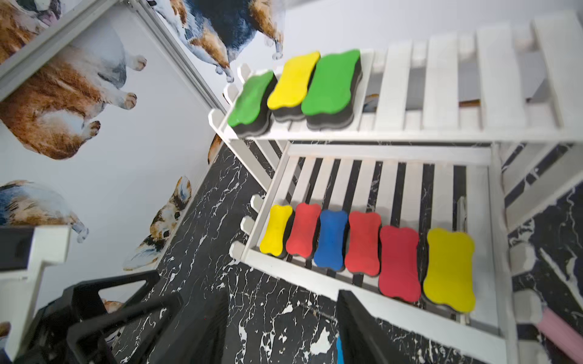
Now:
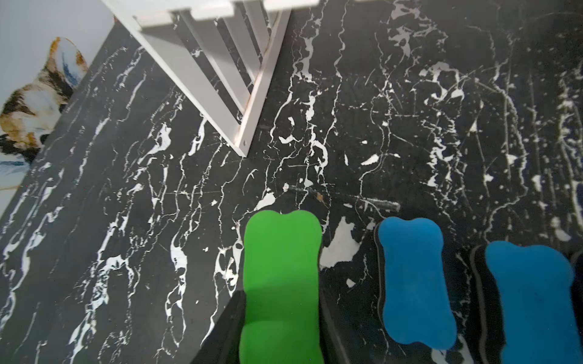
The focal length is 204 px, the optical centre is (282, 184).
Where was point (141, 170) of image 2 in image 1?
[224, 274]
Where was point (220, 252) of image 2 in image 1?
[264, 334]
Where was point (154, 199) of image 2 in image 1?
[230, 295]
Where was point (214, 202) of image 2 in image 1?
[262, 304]
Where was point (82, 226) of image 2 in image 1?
[192, 303]
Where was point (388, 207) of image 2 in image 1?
hidden
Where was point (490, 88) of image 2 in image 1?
hidden
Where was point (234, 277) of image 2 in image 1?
[270, 350]
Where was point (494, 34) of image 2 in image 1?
hidden
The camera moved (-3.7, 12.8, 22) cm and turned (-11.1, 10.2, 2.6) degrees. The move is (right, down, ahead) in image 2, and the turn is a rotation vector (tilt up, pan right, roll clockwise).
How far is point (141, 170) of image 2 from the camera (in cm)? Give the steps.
Same point in image 1: (224, 274)
Lens distortion: small, but non-square pixels can throw off triangulation
Depth ~ 25.4 cm
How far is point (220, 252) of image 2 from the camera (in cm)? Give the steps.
Same point in image 1: (264, 334)
Lens distortion: small, but non-square pixels can throw off triangulation
Depth ~ 19.2 cm
